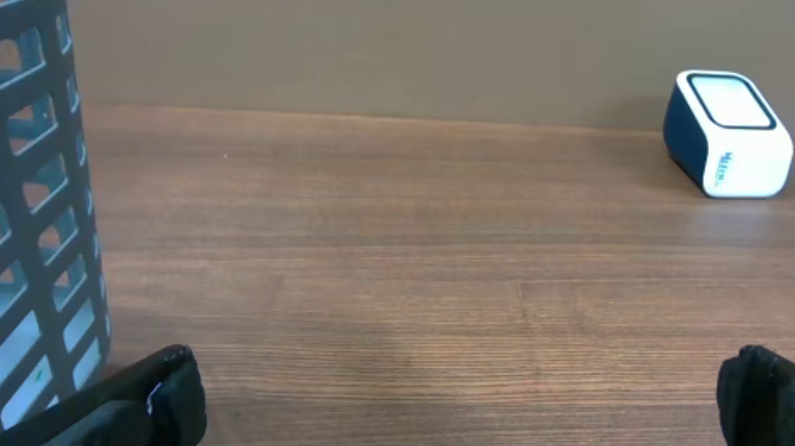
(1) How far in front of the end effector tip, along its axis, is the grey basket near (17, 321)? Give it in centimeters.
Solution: 6.9
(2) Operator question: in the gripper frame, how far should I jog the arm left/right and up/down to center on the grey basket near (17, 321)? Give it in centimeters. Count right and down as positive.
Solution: -14.8, 4.8
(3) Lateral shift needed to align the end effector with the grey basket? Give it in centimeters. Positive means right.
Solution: -14.8
